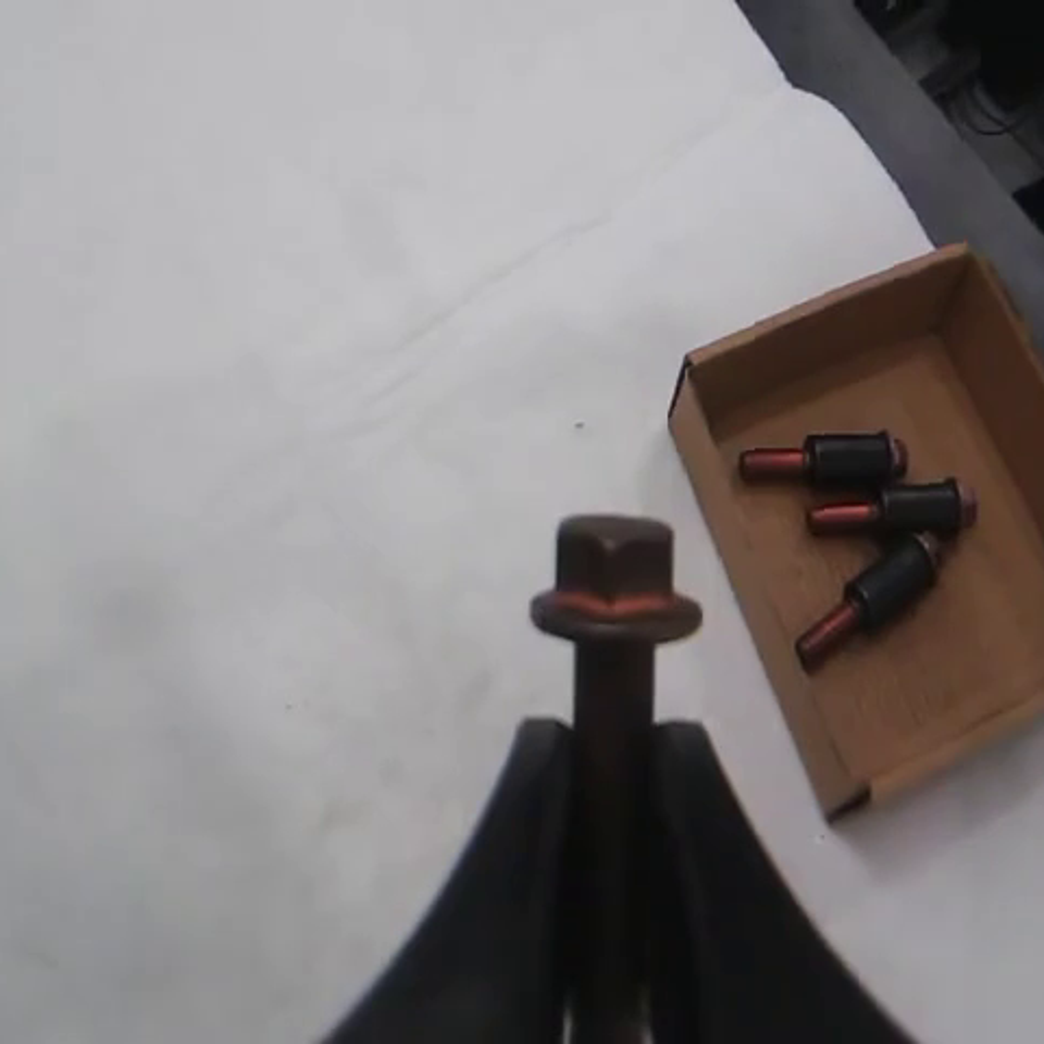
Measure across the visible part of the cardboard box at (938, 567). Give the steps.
Physical size: about 13.8 cm
Endpoints: (820, 296), (1009, 729)
Size in pixels = sqrt((1009 - 820)^2 + (729 - 296)^2) = 472 px
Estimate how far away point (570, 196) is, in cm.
38.8
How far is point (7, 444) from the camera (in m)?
0.357
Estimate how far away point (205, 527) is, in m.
0.347
